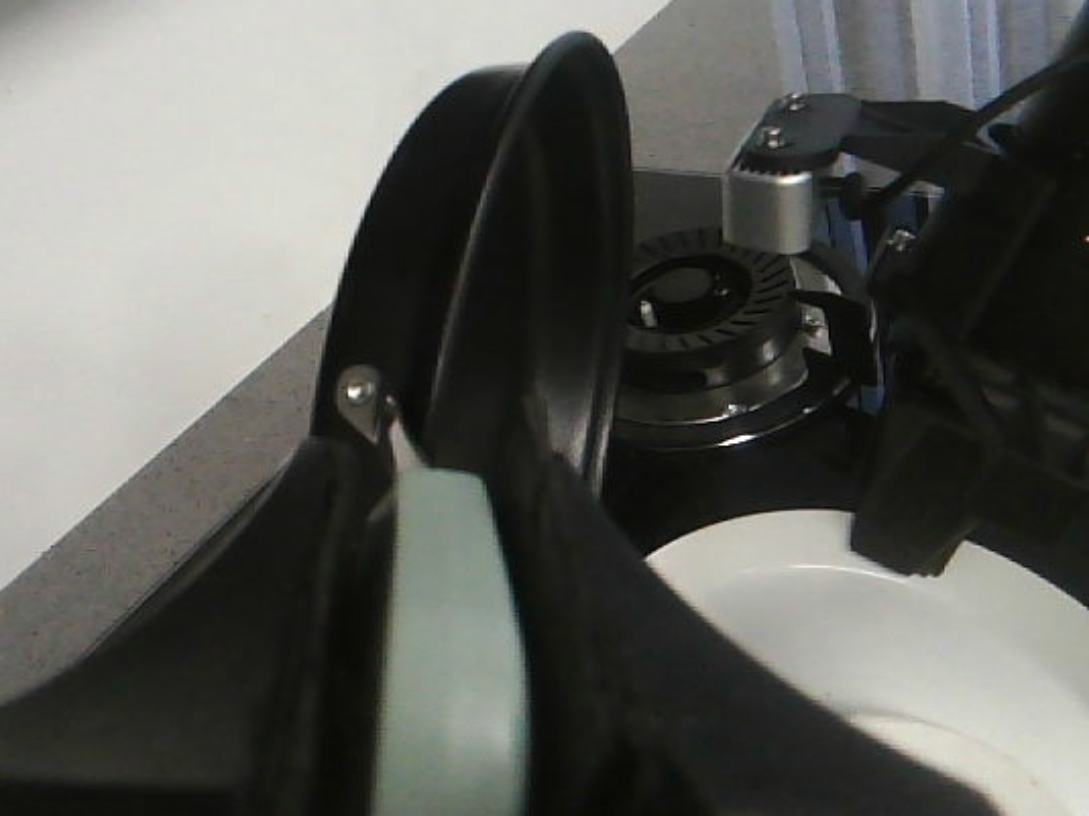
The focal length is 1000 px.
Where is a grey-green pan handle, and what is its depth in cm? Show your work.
Position in the image: (452, 711)
Opposite edges: (388, 643), (524, 653)
Size in the image = sqrt((524 - 388)^2 + (653 - 643)^2) = 136 px
Physical size ≈ 1.1 cm
Distance = focal length * physical size / size in the image = 1000 * 1.1 / 136 = 8.1 cm
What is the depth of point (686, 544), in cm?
35.3
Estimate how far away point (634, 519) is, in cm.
45.7
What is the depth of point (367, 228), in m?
0.161
